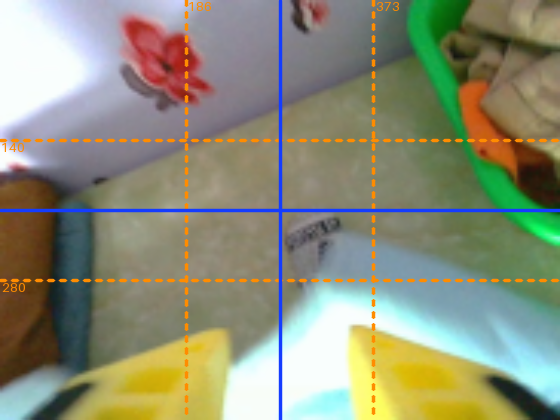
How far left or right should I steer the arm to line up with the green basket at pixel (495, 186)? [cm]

13.7 cm right.

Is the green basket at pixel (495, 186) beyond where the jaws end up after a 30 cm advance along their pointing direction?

No.

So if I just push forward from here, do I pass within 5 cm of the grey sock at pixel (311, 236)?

No.

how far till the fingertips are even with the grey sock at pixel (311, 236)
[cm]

Approx. 20.8 cm.

